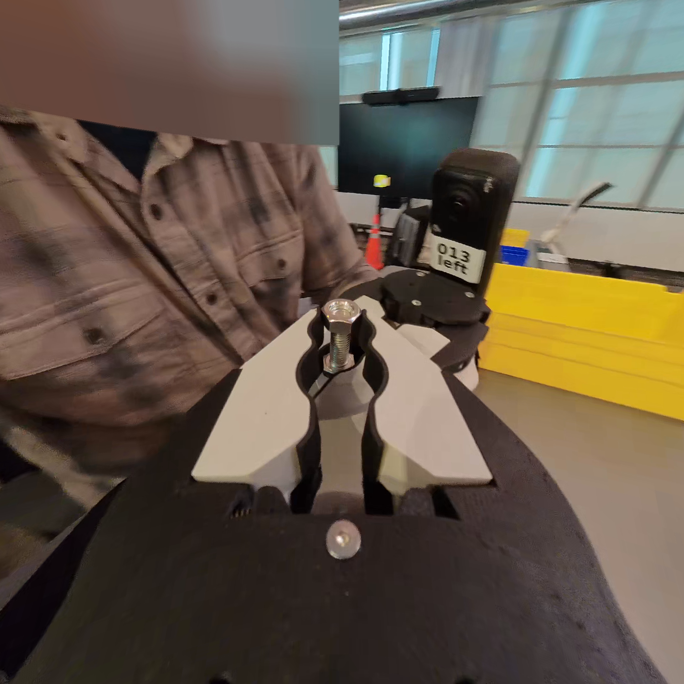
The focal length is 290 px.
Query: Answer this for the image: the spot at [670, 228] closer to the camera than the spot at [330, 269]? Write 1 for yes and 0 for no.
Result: 0
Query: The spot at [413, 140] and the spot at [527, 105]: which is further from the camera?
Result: spot at [527, 105]
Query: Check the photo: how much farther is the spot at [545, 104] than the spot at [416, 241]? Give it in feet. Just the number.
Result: 5.7
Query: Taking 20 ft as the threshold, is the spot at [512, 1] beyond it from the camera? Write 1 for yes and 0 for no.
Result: 0
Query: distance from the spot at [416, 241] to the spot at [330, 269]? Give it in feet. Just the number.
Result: 5.8
